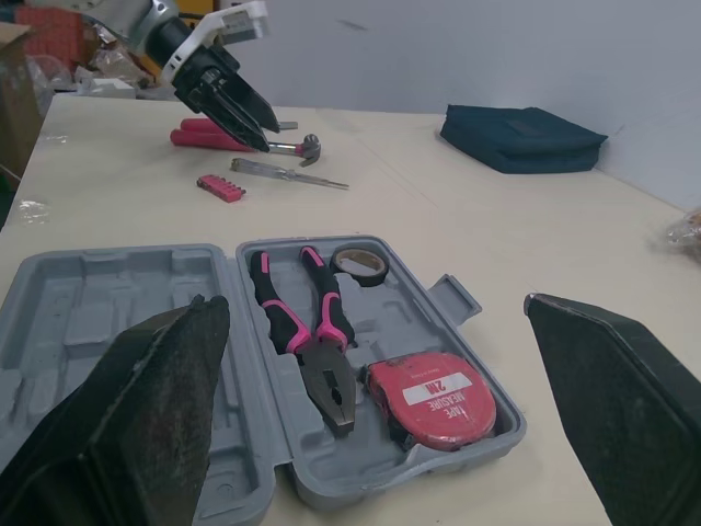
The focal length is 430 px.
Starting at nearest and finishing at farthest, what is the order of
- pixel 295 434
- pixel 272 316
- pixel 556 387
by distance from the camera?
pixel 556 387
pixel 295 434
pixel 272 316

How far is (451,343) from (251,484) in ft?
0.461

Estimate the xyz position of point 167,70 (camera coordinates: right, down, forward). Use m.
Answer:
(-0.176, -0.182, 0.407)

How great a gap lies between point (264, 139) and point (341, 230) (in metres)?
0.138

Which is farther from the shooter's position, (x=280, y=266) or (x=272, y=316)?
(x=280, y=266)

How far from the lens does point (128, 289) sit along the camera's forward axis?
267 mm

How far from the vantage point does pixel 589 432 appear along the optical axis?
0.076 metres

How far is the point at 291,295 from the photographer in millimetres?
286

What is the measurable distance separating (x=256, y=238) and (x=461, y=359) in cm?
20.0

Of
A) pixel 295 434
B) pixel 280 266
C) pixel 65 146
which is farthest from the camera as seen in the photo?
pixel 65 146

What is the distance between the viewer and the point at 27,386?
0.199m

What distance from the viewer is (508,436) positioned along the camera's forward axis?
205 millimetres

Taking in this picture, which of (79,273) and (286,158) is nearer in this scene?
(79,273)

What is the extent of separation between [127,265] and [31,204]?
150mm

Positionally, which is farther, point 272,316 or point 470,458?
point 272,316

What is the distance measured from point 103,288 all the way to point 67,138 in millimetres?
304

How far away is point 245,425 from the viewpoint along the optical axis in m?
0.192

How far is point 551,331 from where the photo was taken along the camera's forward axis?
0.089 m

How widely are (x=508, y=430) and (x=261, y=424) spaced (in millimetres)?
121

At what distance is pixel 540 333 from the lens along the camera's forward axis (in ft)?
0.307

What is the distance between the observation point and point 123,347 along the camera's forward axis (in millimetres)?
67

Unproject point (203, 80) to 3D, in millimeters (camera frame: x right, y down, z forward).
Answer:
(-140, -170, 402)

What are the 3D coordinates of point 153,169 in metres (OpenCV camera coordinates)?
(-0.203, -0.094, 0.439)
